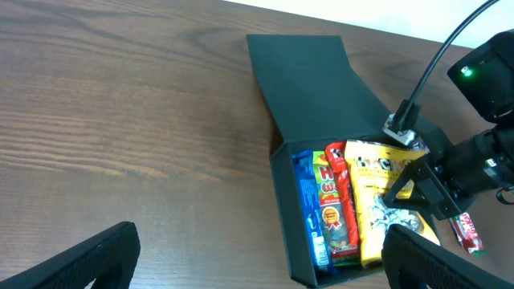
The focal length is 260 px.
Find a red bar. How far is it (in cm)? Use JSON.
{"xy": [465, 231], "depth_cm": 43.3}
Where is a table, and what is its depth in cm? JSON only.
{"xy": [257, 269], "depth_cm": 36.6}
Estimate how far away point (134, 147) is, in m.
0.380
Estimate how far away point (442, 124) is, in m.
0.524
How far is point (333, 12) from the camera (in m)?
0.539
